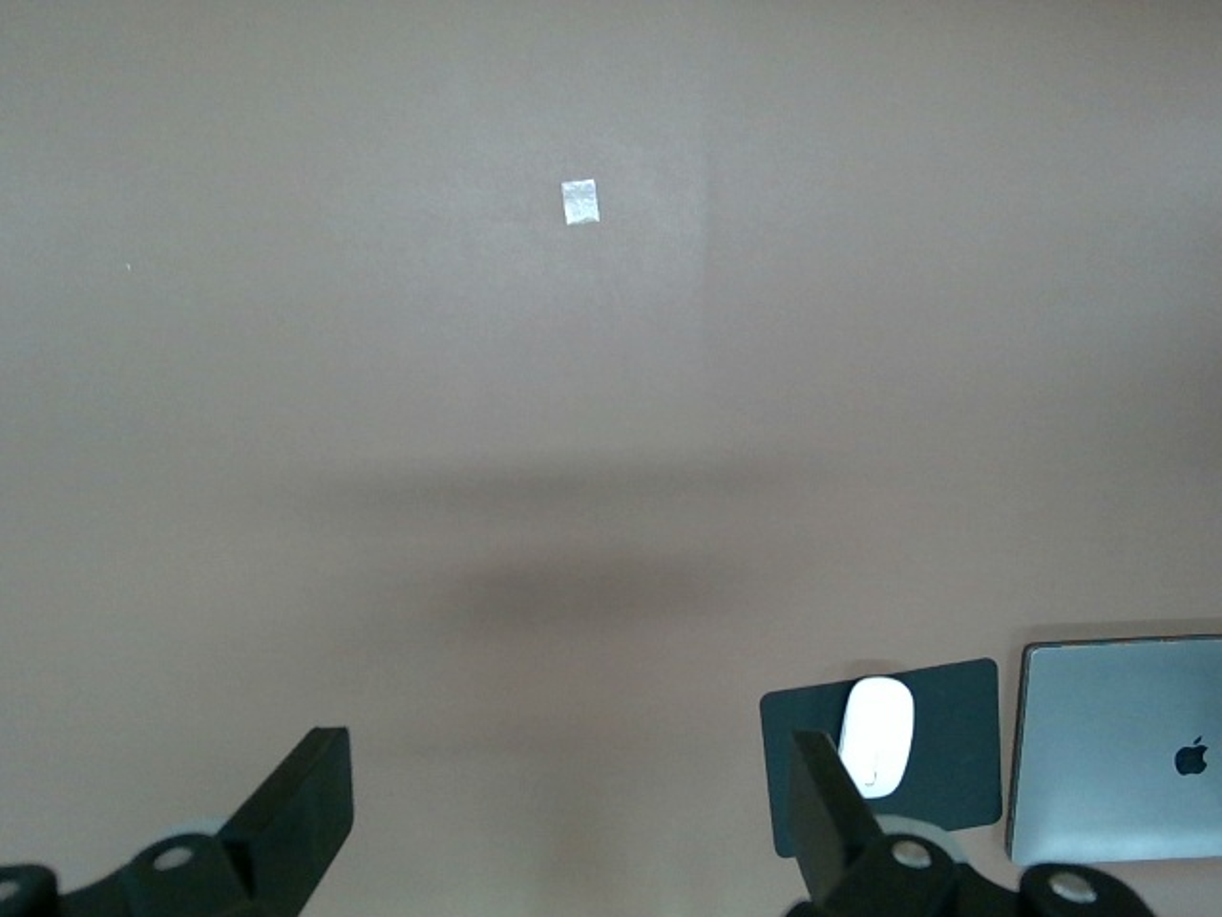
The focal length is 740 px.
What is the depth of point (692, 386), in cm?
57.1
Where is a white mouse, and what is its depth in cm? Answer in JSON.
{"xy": [881, 715], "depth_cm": 62.2}
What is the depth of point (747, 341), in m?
0.565
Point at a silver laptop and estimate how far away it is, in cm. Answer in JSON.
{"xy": [1117, 740], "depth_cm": 64.5}
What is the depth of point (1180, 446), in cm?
59.9
